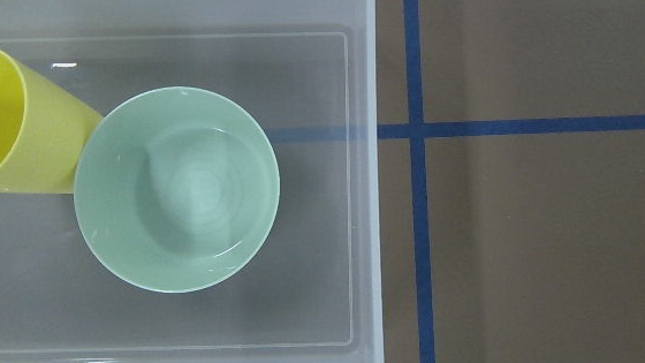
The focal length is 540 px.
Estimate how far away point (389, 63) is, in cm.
36.6
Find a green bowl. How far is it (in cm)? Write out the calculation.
Location: (176, 190)
Edge pixels: (176, 87), (176, 292)
Span in pixels = 292 - 87 = 205 px
Real span ≈ 12.2 cm
Depth = focal length * real span / span in pixels = 540 * 12.2 / 205 = 32.1 cm
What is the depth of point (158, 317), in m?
0.351
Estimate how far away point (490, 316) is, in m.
0.350
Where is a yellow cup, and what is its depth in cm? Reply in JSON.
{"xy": [29, 133], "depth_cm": 26.4}
